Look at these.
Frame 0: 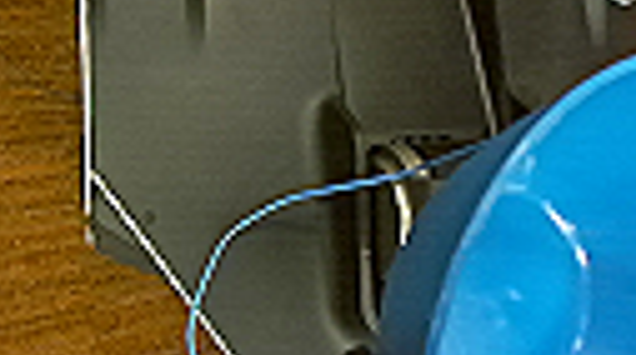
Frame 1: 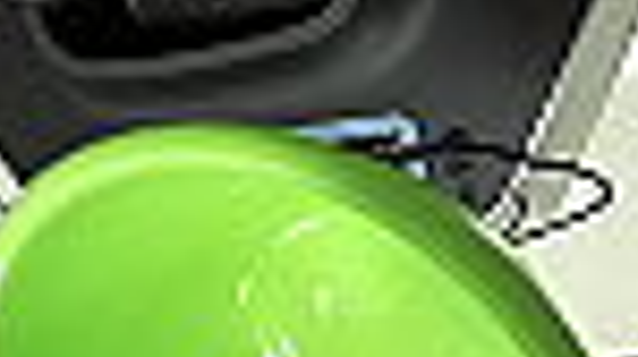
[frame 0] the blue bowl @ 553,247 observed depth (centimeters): 19
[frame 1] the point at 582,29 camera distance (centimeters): 36
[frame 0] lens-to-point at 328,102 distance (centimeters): 42
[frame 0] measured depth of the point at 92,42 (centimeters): 38
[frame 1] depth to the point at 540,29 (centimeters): 37
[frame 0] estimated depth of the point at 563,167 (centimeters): 17
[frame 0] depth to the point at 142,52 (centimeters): 39
